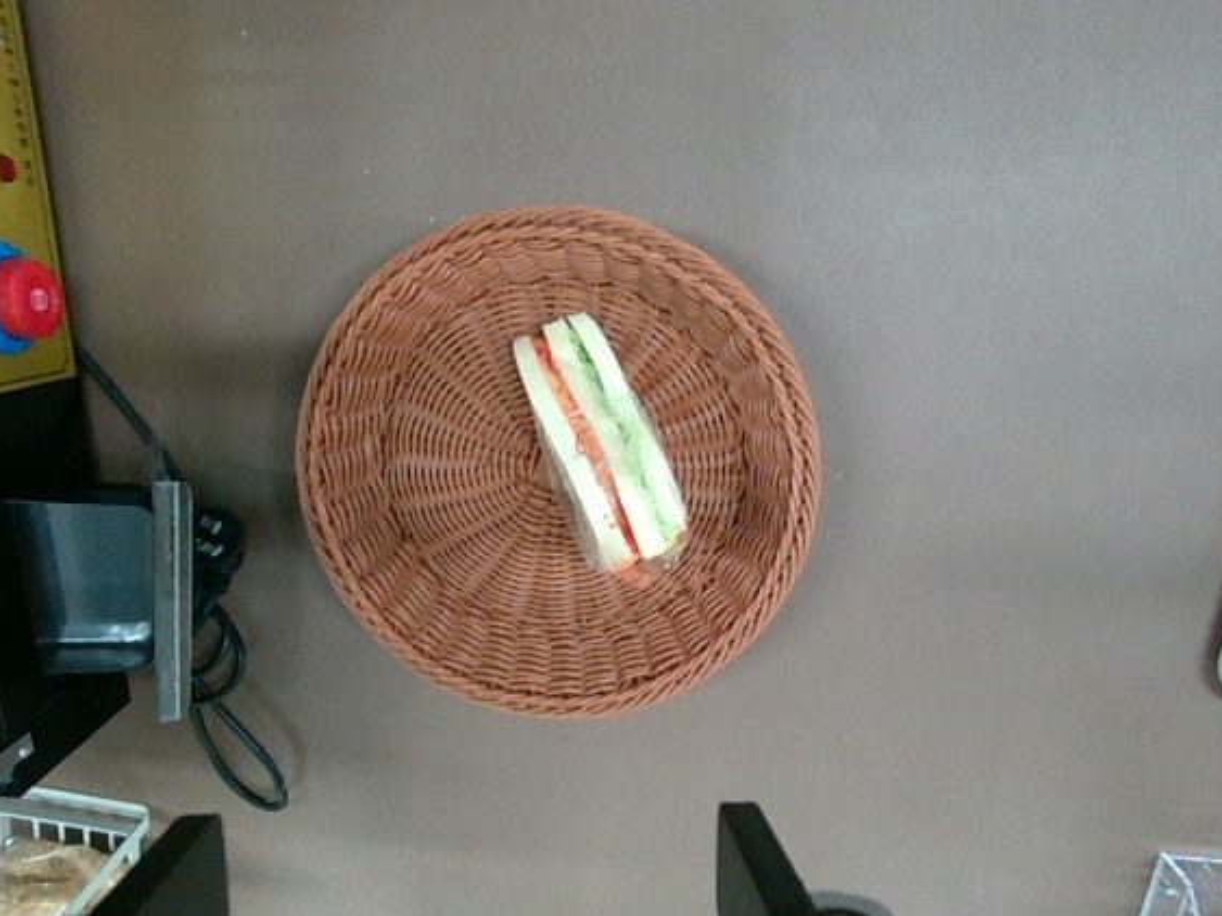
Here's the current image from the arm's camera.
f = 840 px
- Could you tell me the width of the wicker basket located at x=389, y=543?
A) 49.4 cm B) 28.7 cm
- B
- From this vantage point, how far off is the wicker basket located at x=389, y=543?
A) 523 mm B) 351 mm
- A
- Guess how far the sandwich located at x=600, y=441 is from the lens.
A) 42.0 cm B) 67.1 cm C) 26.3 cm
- A
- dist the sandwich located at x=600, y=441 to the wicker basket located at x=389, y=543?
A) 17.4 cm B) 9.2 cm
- A
